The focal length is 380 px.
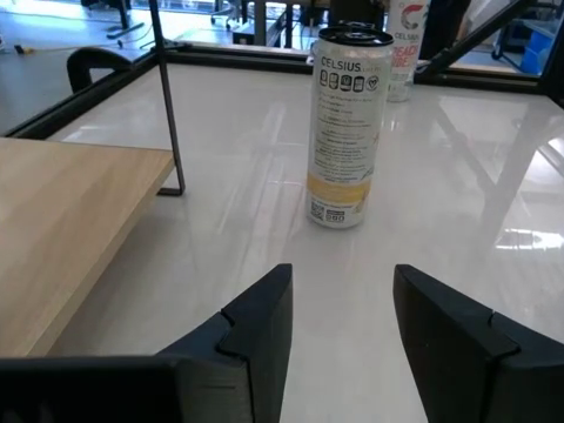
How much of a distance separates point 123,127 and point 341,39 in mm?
346

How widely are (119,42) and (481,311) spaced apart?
4.08m

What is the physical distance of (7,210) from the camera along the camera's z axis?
0.27 meters

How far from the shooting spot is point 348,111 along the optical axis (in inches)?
10.65

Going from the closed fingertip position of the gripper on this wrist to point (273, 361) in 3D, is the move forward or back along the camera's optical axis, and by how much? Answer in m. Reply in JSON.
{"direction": "back", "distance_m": 0.033}

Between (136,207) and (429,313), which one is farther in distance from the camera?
(136,207)

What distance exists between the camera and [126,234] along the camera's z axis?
0.27 metres

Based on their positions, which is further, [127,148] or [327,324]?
[127,148]

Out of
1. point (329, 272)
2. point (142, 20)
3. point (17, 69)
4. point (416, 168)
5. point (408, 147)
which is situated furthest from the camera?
point (142, 20)

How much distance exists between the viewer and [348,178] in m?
0.31

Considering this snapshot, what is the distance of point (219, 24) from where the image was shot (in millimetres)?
3746

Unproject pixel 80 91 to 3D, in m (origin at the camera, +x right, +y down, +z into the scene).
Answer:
(-0.280, -0.168, 0.549)

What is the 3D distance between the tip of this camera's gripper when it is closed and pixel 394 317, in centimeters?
17.9

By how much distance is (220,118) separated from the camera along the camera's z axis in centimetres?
54.2

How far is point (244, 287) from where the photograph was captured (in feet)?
0.94

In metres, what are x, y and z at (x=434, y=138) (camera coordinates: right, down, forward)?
(0.213, -0.103, 0.519)

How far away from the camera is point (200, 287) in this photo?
0.940ft

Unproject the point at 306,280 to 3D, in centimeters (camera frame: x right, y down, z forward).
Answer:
(1.9, 5.3, 29.5)

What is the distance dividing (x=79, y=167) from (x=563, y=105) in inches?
31.01

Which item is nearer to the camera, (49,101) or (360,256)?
(360,256)

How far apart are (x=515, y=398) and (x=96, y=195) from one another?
29.4 cm

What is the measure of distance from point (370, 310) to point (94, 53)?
585mm

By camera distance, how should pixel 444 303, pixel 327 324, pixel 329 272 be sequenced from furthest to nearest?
pixel 329 272
pixel 327 324
pixel 444 303

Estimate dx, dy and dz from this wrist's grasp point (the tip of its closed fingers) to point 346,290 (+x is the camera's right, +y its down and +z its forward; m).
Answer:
(0.031, 0.040, 0.179)

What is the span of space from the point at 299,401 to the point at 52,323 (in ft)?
0.45

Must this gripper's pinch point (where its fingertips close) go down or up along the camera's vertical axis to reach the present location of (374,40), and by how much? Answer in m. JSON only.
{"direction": "up", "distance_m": 0.134}

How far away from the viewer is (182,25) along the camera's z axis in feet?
12.12
